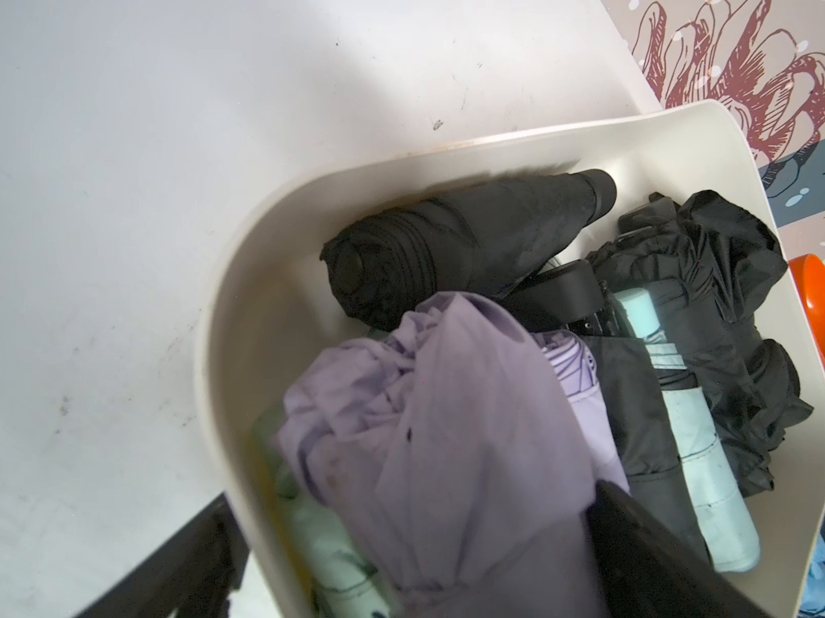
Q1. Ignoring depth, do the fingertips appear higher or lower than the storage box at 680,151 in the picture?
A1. lower

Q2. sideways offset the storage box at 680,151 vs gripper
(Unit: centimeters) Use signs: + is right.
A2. 20.2

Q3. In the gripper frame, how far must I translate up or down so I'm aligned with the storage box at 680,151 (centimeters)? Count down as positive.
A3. -6.4

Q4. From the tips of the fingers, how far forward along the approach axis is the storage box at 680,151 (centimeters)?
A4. 22.8

